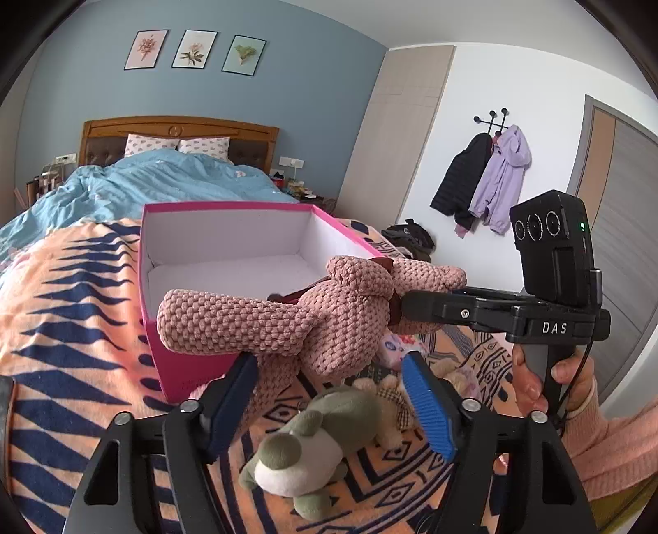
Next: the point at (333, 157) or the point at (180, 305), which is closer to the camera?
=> point at (180, 305)
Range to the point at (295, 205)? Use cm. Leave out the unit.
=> 42.1
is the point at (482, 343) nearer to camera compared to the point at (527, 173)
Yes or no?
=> yes
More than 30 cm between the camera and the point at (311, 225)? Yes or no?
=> yes
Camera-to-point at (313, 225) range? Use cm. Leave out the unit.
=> 43.5
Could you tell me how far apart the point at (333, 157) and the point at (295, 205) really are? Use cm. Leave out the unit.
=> 223.3
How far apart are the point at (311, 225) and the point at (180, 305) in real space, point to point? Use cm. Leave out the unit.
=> 36.9
